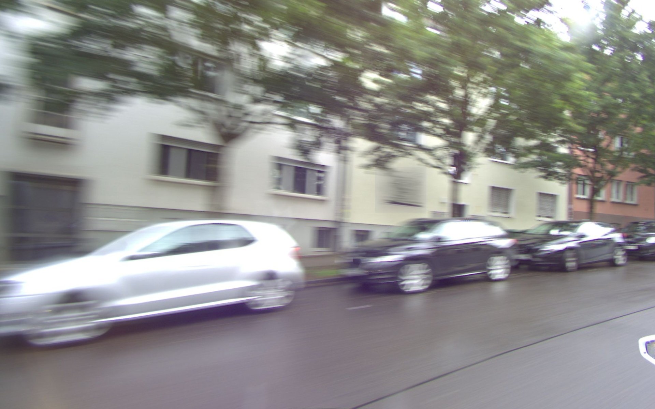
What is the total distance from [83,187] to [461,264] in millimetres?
10024

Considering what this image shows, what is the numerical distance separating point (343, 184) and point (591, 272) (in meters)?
8.75

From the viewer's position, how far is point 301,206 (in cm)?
1330

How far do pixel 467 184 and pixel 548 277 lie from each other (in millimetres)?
9795

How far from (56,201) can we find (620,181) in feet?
97.0

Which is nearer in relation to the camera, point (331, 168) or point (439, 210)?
point (331, 168)

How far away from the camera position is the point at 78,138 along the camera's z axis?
920cm

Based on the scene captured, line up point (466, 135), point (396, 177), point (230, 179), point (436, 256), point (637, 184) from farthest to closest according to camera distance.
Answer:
point (637, 184), point (396, 177), point (466, 135), point (230, 179), point (436, 256)

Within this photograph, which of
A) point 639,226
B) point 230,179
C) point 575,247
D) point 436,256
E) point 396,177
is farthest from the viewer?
point 396,177

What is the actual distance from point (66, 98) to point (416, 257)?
26.4 ft

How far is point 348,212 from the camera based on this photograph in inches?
566

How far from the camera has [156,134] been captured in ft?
34.1

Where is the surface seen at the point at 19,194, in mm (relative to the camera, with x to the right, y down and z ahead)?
(-8132, -313, 8798)

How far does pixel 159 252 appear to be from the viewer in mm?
4459

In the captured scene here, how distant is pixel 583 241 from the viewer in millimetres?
9902

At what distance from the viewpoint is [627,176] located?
22345 millimetres

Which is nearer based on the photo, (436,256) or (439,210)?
(436,256)

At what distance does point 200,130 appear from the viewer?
1109cm

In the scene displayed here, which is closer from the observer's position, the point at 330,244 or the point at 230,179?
the point at 230,179

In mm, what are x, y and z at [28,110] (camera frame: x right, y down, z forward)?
(-7867, -2413, 8774)

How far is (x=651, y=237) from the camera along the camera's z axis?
1194 cm

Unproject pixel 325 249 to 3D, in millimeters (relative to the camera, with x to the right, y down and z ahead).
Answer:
(-172, 1691, 13953)

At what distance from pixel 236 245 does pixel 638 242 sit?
14.3 meters
